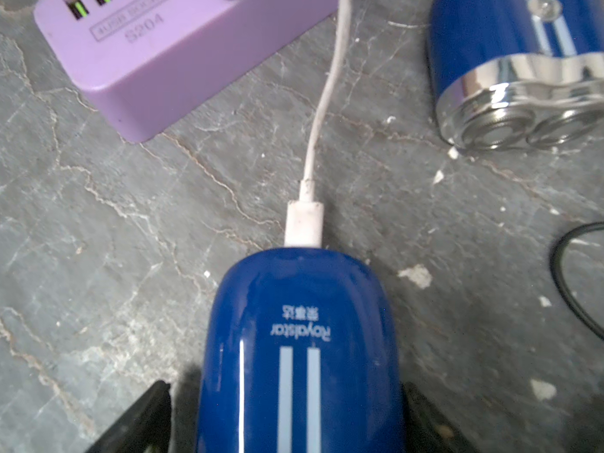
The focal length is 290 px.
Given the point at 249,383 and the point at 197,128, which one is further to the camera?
the point at 197,128

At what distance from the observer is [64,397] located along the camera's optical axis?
0.320ft

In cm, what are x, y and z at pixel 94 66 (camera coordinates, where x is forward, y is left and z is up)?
(9.4, 7.0, 5.0)

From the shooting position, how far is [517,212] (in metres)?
0.117

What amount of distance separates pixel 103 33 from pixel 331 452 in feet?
0.448

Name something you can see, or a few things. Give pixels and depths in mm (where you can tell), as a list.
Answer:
- blue electric shaver (300, 363): 68 mm
- white cable plug (303, 221)

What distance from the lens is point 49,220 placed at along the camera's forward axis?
11.3cm

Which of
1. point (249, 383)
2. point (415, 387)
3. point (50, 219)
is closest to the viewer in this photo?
point (249, 383)

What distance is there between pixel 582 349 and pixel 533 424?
0.099 feet

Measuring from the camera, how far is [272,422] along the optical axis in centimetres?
6.5

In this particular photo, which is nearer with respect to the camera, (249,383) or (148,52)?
(249,383)

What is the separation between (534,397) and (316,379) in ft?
0.275

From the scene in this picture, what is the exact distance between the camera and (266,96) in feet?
0.419

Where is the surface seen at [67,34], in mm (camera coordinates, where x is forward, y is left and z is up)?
(98, 82, 63)

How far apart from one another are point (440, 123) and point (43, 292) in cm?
16.2

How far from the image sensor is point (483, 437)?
0.098 metres

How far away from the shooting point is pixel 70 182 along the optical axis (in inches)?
4.58

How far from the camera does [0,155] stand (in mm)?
119
